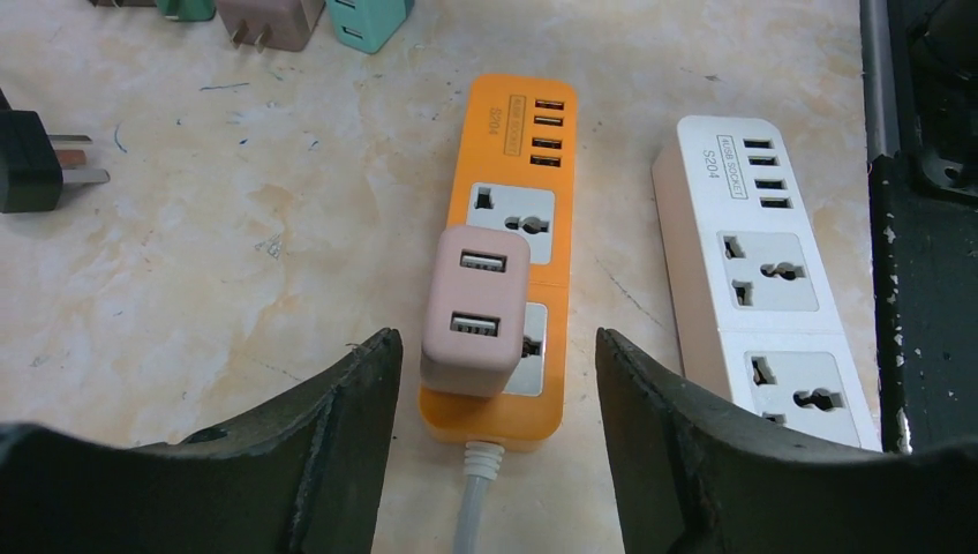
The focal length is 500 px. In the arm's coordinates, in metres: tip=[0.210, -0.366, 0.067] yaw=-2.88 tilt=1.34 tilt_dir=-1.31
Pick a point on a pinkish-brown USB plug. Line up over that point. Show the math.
Pinkish-brown USB plug: pixel (480, 279)
Spot straight below the gripper: (497, 341)
Offset right in the picture: about -0.004 m
Offset up in the picture: about 0.008 m
Picture right, in the arm's axes = (cos(yaw), sin(yaw)) = (cos(-2.88), sin(-2.88)) = (-0.966, -0.259)
Picture up, in the arm's axes = (-sin(yaw), cos(yaw)) = (0.259, -0.966)
Move = offset right * picture right + offset up * picture up = -0.004 * (-0.966, -0.259) + 0.008 * (0.259, -0.966) = (0.006, -0.007) m
Target = tip + move = (0.210, -0.366) + (0.006, -0.007) = (0.216, -0.373) m
Length of the move = sqrt(0.006^2 + (-0.007)^2) = 0.009 m
Already lined up (within 0.02 m)? 0.009 < 0.02, so yes
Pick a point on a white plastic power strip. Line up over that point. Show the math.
White plastic power strip: pixel (762, 335)
Spot straight below the gripper: (497, 341)
Offset right in the picture: about 0.096 m
Offset up in the picture: about 0.011 m
Picture right, in the arm's axes = (cos(yaw), sin(yaw)) = (cos(-2.88), sin(-2.88)) = (-0.966, -0.259)
Picture up, in the arm's axes = (-sin(yaw), cos(yaw)) = (0.259, -0.966)
Move = offset right * picture right + offset up * picture up = 0.096 * (-0.966, -0.259) + 0.011 * (0.259, -0.966) = (-0.090, -0.035) m
Target = tip + move = (0.210, -0.366) + (-0.090, -0.035) = (0.120, -0.401) m
Length of the move = sqrt((-0.090)^2 + (-0.035)^2) = 0.097 m
Already lined up (within 0.02 m)? 0.097 >= 0.02, so no
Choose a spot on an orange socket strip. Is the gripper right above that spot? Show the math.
Orange socket strip: pixel (520, 118)
Spot straight below the gripper: (497, 341)
Offset right in the picture: about 0.010 m
Offset up in the picture: about 0.108 m
Picture right, in the arm's axes = (cos(yaw), sin(yaw)) = (cos(-2.88), sin(-2.88)) = (-0.966, -0.259)
Picture up, in the arm's axes = (-sin(yaw), cos(yaw)) = (0.259, -0.966)
Move = offset right * picture right + offset up * picture up = 0.010 * (-0.966, -0.259) + 0.108 * (0.259, -0.966) = (0.018, -0.107) m
Target = tip + move = (0.210, -0.366) + (0.018, -0.107) = (0.228, -0.473) m
Length of the move = sqrt(0.018^2 + (-0.107)^2) = 0.109 m
Lined up (within 0.02 m)? 0.109 >= 0.02, so no
